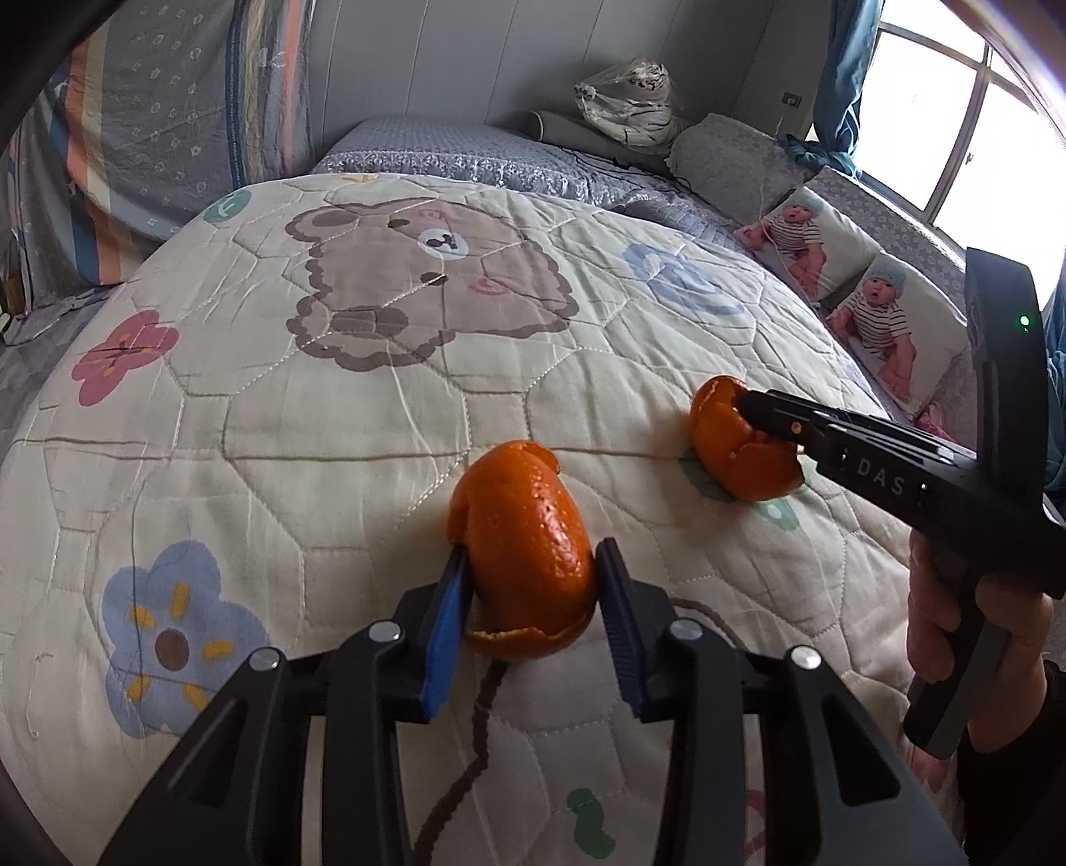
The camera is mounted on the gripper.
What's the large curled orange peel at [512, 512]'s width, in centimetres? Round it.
Roughly 3 centimetres

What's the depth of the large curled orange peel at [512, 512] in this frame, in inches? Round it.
Roughly 4 inches

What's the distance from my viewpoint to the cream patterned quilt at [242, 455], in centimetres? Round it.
Roughly 13 centimetres

